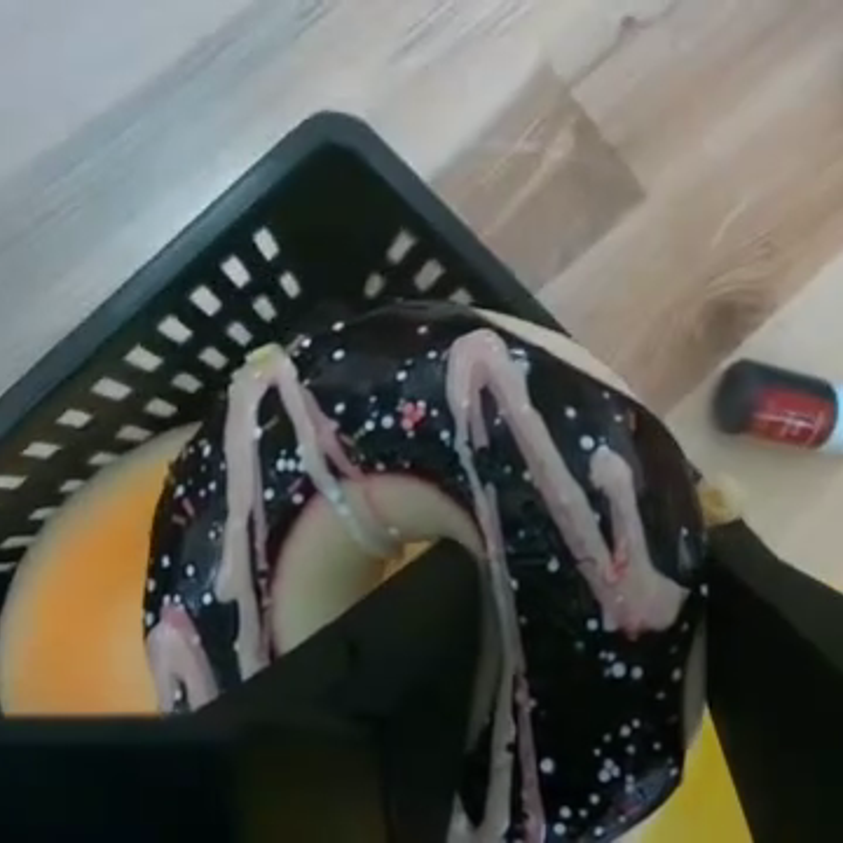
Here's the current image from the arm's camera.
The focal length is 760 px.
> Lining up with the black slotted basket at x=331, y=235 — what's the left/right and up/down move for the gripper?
43 mm to the left, 42 mm up
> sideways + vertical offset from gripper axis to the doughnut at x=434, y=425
20 mm to the left, 25 mm up
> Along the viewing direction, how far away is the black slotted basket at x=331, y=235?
131 mm
